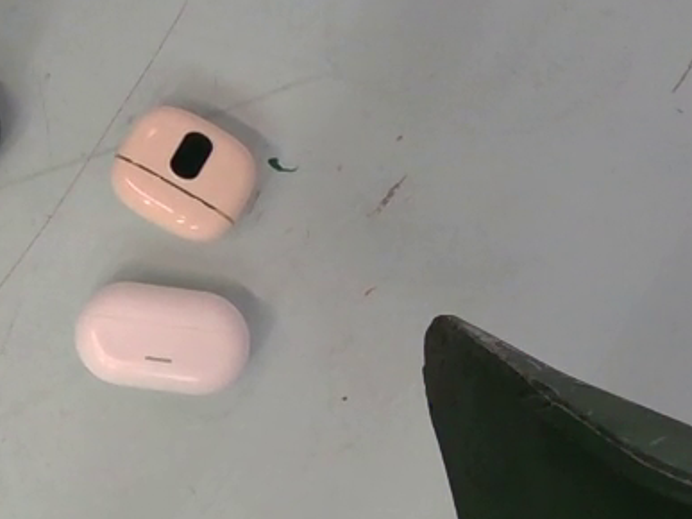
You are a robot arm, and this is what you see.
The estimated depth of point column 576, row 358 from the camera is 34.1 centimeters.
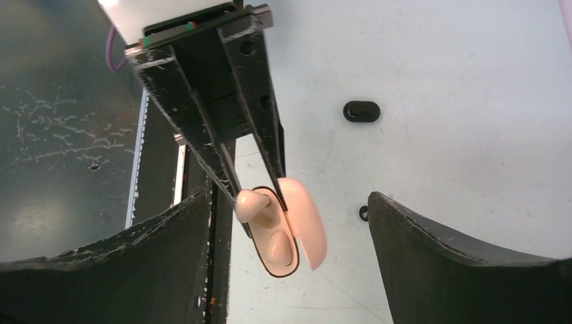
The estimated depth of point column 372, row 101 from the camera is 54.1 centimeters.
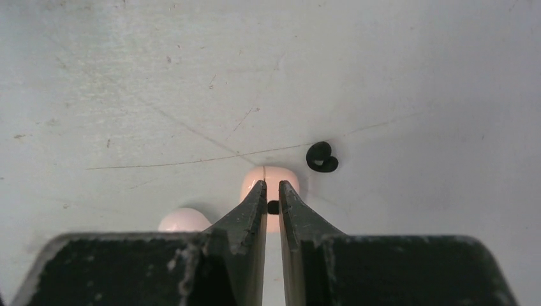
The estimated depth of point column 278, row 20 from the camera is 18.8 centimeters.
